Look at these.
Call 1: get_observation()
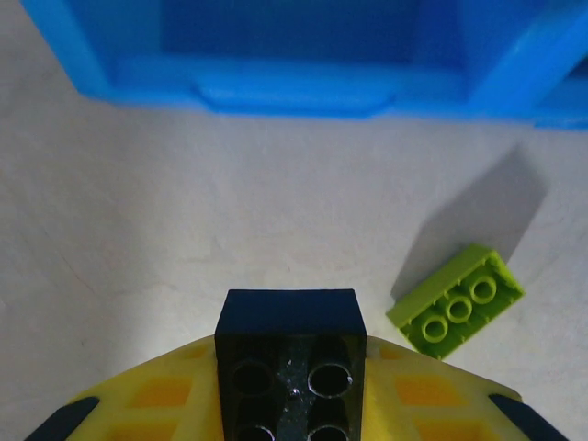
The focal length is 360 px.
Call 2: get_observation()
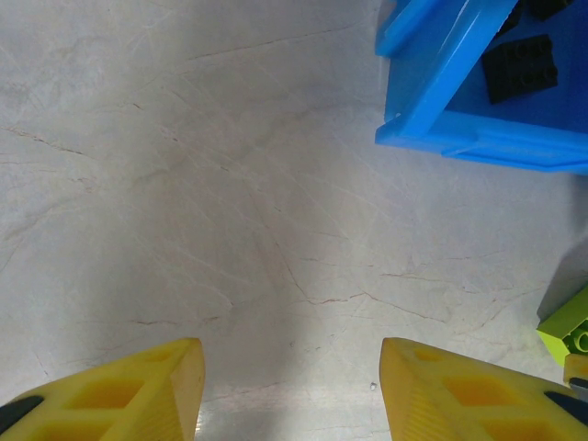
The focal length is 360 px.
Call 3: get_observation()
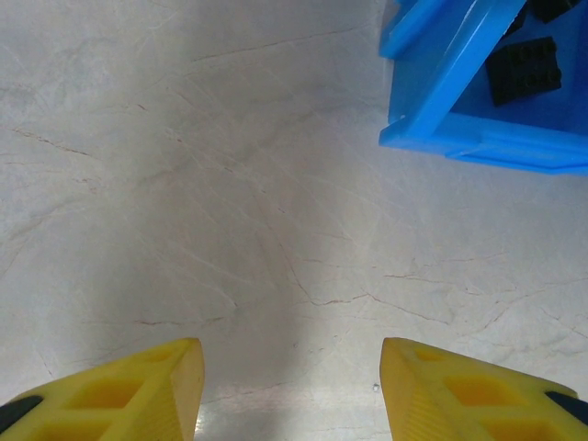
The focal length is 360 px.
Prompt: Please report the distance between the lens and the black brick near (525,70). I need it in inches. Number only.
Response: 8

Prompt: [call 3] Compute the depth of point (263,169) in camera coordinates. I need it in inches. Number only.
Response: 8

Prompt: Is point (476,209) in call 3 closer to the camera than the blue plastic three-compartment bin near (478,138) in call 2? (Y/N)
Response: N

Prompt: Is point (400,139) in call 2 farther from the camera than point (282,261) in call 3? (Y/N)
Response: N

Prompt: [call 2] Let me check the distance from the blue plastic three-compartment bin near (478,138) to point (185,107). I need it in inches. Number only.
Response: 6

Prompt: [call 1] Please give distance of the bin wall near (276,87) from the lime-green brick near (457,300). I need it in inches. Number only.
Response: 5

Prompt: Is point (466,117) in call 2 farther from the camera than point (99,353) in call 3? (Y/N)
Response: N

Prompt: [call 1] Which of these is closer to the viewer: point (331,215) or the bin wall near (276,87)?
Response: bin wall near (276,87)

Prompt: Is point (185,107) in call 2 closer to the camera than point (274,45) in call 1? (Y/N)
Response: N

